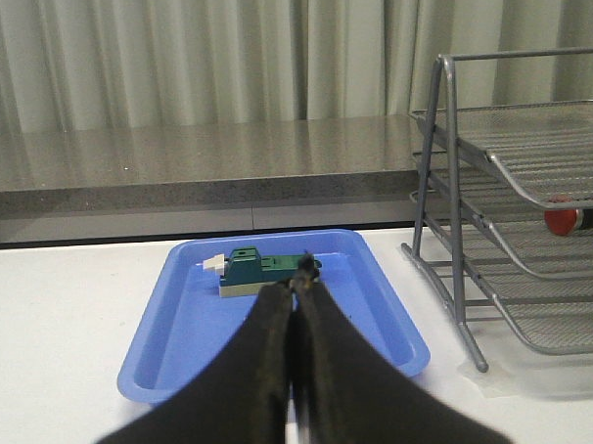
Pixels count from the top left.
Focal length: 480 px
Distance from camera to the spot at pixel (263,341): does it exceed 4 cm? yes
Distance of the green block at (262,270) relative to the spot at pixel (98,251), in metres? 0.309
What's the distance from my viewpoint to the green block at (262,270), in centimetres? 57.0
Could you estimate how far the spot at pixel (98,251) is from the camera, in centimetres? 73.4
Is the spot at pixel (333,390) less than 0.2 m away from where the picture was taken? yes
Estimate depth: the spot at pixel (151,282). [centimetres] 63.0
